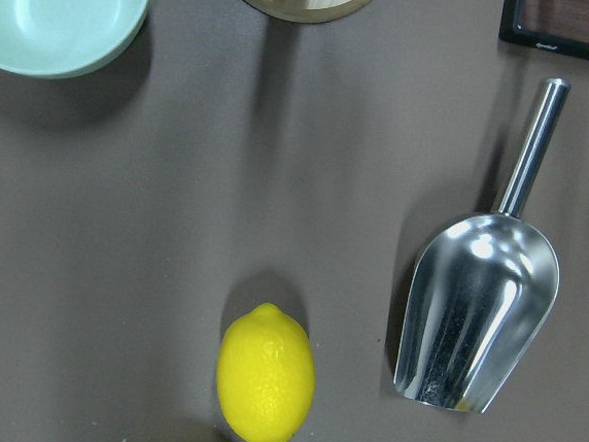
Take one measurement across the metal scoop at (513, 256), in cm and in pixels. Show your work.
Physical size: about 7.9 cm
Opposite edges: (458, 221), (557, 285)
Size in pixels = sqrt((557 - 458)^2 + (285 - 221)^2) = 118 px
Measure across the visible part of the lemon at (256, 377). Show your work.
Physical size: about 6.2 cm
Opposite edges: (216, 377), (314, 377)
Size in pixels = 314 - 216 = 98 px
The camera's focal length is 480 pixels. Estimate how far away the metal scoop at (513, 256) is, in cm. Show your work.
Distance from the camera = focal length * physical size / size in pixels = 480 * 7.9 / 118 = 32.1 cm
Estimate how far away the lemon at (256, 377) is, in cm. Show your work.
Distance from the camera = focal length * physical size / size in pixels = 480 * 6.2 / 98 = 30.4 cm
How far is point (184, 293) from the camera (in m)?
0.345
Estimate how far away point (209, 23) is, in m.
0.351
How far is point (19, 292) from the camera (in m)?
0.338
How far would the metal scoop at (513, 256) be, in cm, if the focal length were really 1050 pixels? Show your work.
Distance from the camera = focal length * physical size / size in pixels = 1050 * 7.9 / 118 = 70.3 cm
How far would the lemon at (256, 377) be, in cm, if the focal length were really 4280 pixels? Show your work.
Distance from the camera = focal length * physical size / size in pixels = 4280 * 6.2 / 98 = 270.8 cm
